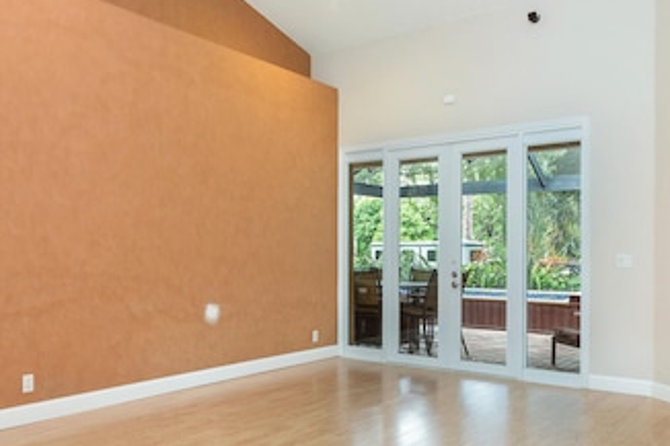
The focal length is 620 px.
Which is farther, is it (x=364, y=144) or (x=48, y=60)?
(x=364, y=144)

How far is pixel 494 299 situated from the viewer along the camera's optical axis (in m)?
6.41

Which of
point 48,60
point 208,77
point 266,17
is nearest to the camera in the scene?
point 48,60

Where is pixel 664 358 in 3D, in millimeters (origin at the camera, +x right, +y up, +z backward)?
(2758, -1162, -5412)

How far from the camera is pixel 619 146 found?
580 cm

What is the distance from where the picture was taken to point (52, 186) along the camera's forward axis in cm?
448

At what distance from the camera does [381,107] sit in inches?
286

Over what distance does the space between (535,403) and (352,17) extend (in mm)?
4386

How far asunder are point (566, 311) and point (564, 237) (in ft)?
2.29

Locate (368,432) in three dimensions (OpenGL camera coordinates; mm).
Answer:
(224, -1455, -4207)

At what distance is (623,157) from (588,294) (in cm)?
126

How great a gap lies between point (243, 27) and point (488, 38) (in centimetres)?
258

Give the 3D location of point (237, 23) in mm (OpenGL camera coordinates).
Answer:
(-1085, 2149, -6779)

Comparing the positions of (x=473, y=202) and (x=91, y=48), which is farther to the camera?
(x=473, y=202)

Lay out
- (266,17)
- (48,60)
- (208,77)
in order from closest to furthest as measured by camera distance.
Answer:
(48,60) → (208,77) → (266,17)

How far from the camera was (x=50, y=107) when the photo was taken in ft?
14.8

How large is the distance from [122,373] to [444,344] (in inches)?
134

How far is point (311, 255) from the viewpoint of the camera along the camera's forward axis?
7.12m

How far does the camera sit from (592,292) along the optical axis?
5.85m

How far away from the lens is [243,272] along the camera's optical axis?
6.20 meters

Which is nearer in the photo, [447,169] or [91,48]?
[91,48]

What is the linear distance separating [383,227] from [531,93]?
6.91ft

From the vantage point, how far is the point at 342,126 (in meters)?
7.54
